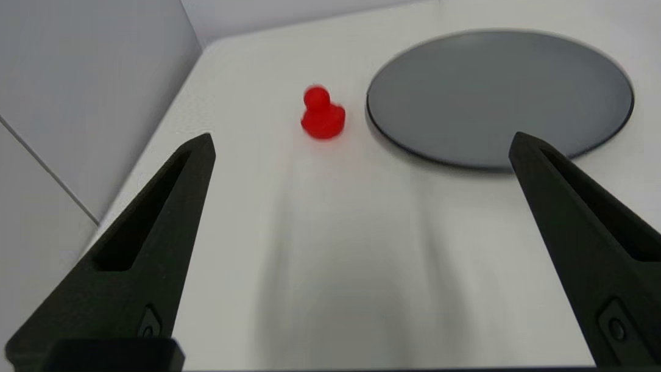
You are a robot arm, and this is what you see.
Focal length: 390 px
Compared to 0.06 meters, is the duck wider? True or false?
false
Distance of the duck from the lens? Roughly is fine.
around 0.38 meters
